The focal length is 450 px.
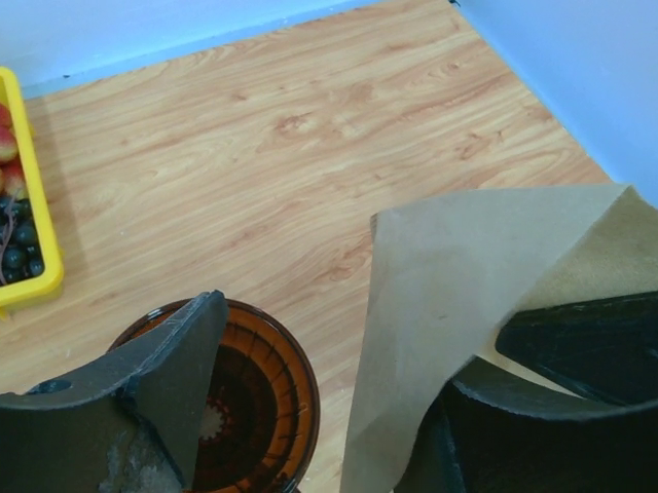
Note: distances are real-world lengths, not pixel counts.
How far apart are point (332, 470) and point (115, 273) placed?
27.3 cm

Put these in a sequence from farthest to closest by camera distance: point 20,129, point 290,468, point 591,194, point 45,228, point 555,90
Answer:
point 555,90, point 20,129, point 45,228, point 290,468, point 591,194

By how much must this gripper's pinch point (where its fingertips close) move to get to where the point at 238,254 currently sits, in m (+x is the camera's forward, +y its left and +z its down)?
(0.307, 0.082, -0.011)

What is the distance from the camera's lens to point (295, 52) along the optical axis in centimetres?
59.7

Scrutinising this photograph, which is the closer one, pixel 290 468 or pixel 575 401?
pixel 575 401

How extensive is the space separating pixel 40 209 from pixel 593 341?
406 millimetres

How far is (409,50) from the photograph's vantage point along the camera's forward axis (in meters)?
0.65

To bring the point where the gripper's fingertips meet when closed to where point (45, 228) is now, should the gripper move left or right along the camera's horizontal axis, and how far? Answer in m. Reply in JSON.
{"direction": "left", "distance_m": 0.228}

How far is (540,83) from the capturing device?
0.73m

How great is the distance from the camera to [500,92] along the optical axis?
65.0 centimetres

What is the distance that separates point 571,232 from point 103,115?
0.52 m

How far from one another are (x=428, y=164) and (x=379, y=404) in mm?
487

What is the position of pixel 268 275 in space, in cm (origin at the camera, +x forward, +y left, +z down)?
(45.4, 6.2, 3.0)

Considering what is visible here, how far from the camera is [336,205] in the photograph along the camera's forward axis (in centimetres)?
50.8

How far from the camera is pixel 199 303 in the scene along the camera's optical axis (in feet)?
0.41

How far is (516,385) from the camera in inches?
3.09

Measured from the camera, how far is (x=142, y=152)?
0.48m

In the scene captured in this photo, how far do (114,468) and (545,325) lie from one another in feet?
0.35

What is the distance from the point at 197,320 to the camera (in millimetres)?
115

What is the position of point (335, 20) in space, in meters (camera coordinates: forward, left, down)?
(0.642, -0.009, -0.326)

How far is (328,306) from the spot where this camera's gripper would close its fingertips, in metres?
0.31

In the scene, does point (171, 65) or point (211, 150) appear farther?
point (171, 65)

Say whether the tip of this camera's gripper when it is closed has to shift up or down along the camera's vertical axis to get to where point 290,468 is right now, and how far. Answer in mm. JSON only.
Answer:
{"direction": "down", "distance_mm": 84}

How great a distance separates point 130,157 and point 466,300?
0.47 meters

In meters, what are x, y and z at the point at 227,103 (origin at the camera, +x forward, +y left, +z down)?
(0.536, 0.124, -0.175)

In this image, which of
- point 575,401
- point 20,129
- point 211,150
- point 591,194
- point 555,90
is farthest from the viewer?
point 555,90
